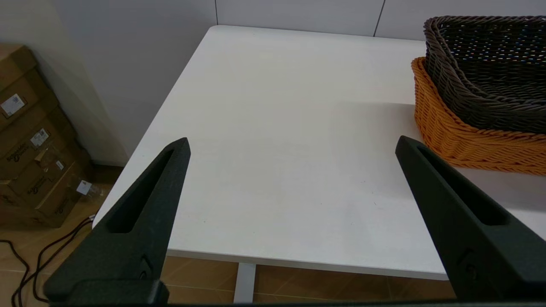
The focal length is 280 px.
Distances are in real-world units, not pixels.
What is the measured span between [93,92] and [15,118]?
0.214 meters

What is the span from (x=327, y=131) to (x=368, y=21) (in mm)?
399

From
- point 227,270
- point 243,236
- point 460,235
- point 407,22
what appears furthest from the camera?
point 227,270

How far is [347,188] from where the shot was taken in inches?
13.96

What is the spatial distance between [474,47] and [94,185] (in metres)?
1.352

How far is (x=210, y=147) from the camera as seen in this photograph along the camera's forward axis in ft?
1.273

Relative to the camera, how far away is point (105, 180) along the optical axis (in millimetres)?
1187

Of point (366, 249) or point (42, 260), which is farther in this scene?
point (42, 260)

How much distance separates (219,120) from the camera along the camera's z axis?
0.431 meters

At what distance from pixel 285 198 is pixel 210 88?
264mm

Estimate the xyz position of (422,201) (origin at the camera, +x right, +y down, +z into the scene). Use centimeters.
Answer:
(5.5, 1.7, 10.4)

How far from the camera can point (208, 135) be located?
404 millimetres

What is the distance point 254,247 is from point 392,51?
572mm

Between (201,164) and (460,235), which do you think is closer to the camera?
(460,235)

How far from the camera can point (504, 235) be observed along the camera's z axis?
2.78 inches

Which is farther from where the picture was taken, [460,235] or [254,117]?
[254,117]

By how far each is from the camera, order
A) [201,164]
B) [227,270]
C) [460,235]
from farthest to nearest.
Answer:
[227,270] → [201,164] → [460,235]

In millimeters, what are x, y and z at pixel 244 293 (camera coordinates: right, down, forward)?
(-104, 435, 871)

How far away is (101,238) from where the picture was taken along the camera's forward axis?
0.233 feet

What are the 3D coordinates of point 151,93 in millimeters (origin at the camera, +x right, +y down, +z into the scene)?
(-391, -199, 850)

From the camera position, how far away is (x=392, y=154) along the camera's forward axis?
40.3 cm

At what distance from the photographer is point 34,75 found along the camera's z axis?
829 mm
